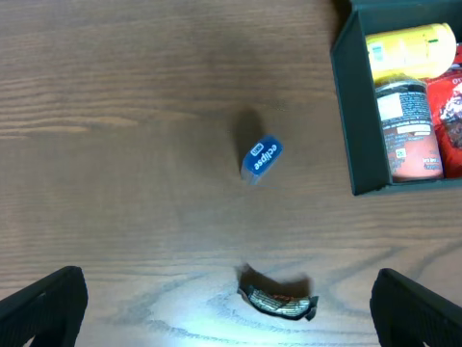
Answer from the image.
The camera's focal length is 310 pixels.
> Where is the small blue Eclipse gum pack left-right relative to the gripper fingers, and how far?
The left-right offset of the small blue Eclipse gum pack with respect to the end effector is 32 millimetres to the right.
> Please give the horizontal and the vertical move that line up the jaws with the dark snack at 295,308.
The horizontal and vertical correction to target the dark snack at 295,308 is 69 millimetres to the right and 183 millimetres down.
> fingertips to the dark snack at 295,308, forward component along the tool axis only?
The forward distance from the fingertips along the gripper's axis to the dark snack at 295,308 is 147 millimetres.
